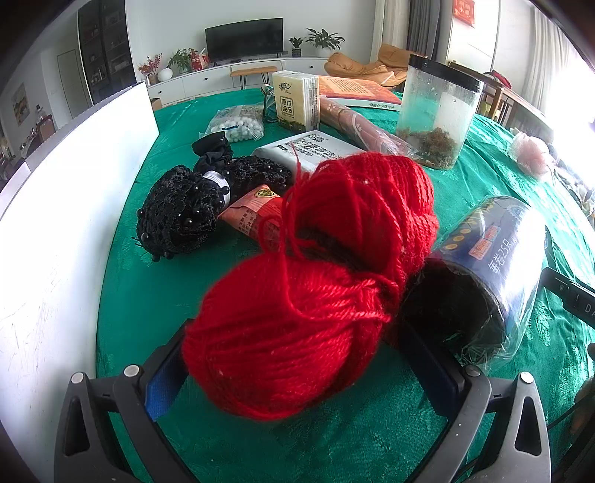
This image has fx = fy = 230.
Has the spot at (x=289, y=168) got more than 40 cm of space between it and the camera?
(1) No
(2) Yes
1
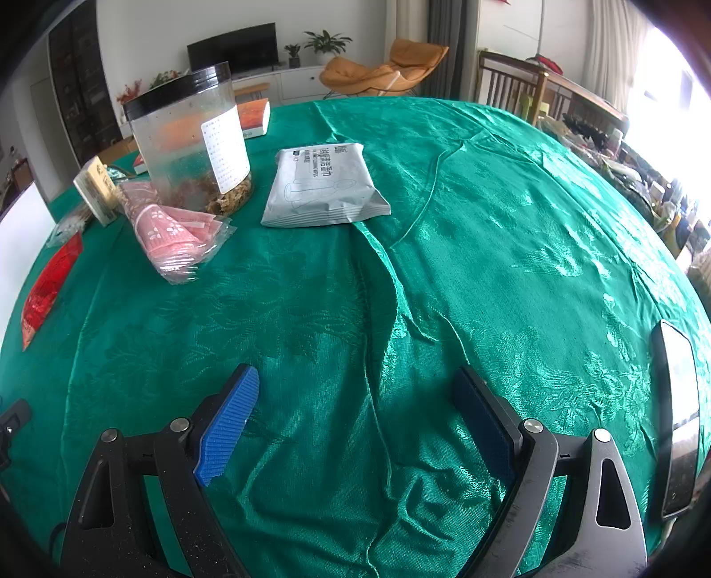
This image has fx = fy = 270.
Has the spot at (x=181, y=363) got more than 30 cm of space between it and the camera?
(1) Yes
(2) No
2
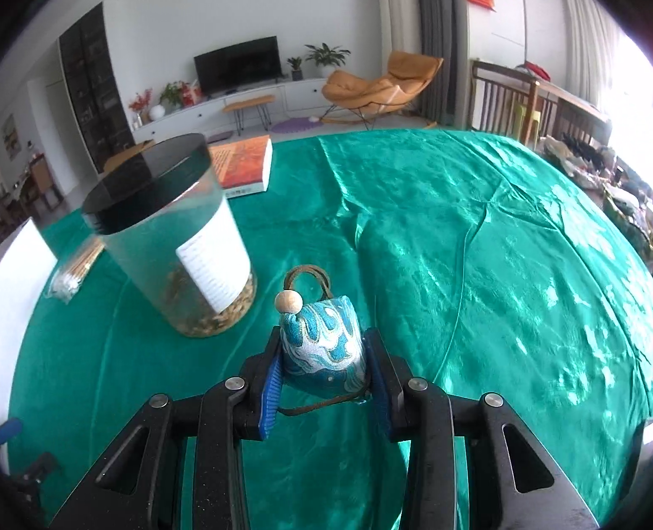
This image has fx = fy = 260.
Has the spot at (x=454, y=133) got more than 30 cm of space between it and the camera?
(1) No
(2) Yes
2
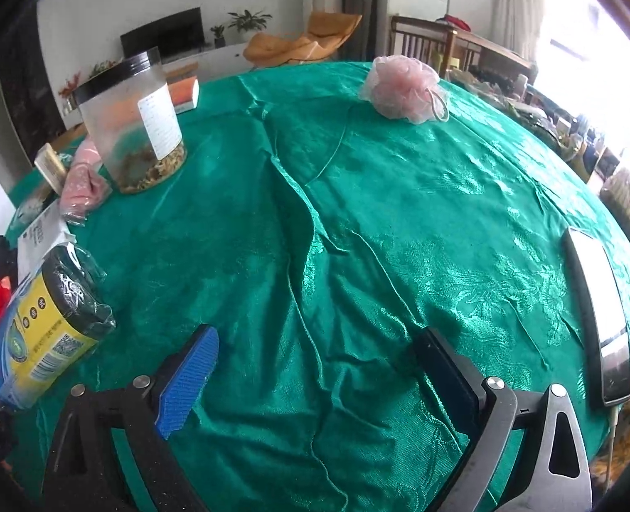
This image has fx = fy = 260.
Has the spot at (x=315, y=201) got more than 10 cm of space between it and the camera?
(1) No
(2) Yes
2
